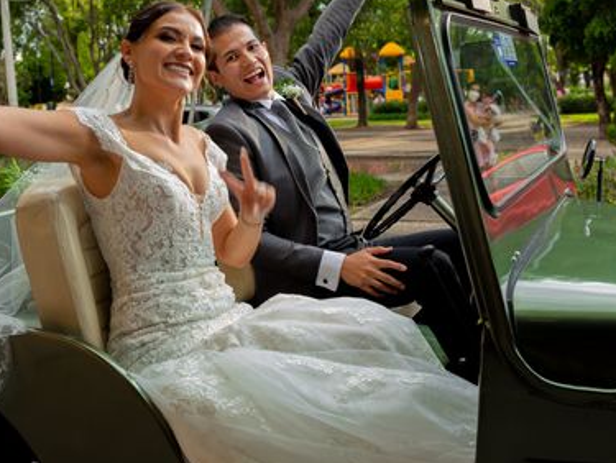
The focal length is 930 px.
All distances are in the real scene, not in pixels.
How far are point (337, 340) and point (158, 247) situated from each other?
0.52 meters

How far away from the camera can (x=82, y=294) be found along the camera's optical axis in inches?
87.0

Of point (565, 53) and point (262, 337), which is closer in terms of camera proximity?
point (262, 337)

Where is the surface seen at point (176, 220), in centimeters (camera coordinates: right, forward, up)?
(-34, 240, 3)

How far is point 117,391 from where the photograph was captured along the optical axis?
77.8 inches

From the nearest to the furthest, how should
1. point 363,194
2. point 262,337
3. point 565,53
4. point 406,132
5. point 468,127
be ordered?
point 468,127, point 262,337, point 363,194, point 565,53, point 406,132

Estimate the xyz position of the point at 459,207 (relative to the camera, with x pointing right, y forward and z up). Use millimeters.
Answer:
(282, 1773, 45)

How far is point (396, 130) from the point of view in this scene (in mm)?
33473

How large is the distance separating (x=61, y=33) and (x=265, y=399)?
27024mm

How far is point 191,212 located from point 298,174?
0.80 m

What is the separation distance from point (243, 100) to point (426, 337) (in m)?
1.16

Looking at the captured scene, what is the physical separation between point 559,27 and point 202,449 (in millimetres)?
22541

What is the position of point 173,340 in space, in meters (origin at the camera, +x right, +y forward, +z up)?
(-0.34, 2.32, -0.27)

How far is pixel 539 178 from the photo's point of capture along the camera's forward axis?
8.58 feet

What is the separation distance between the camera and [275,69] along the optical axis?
390cm

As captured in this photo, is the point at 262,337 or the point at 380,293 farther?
the point at 380,293

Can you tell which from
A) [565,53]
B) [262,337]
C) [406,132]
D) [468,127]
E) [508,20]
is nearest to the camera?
[468,127]

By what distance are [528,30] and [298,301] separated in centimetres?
119

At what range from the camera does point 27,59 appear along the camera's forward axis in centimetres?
3873

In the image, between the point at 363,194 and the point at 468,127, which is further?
the point at 363,194

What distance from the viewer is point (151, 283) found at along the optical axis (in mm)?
2356

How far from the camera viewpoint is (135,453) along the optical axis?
6.56 ft

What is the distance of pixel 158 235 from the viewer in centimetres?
237
